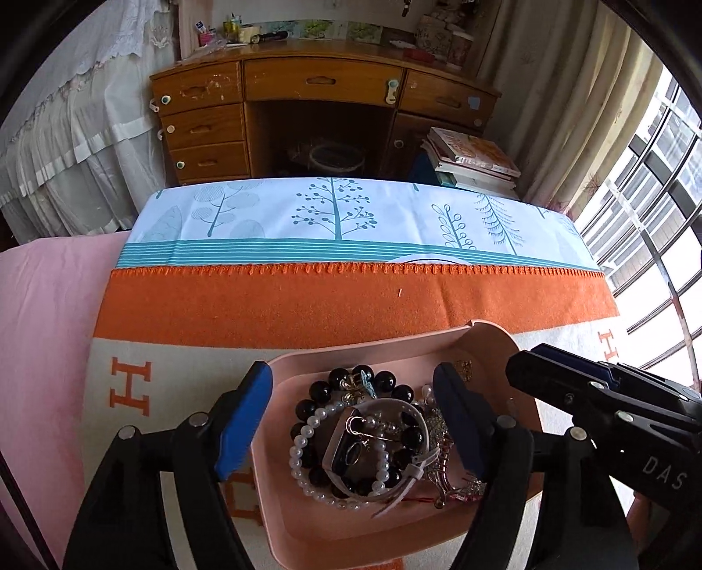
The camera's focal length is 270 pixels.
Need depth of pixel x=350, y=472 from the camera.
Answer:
0.135 m
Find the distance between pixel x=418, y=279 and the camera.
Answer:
0.234 m
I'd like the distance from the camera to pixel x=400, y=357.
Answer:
0.186 m
